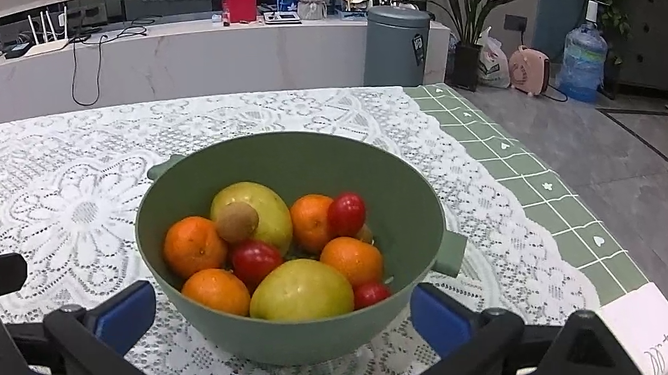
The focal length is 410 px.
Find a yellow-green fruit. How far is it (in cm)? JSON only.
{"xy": [304, 289], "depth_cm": 22.7}
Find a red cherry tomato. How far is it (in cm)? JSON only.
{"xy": [346, 213], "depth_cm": 29.2}
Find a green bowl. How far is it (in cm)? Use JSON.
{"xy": [297, 164], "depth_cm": 34.2}
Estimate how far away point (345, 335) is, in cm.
20.0
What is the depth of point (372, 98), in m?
0.619
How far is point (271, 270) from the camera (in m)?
0.259
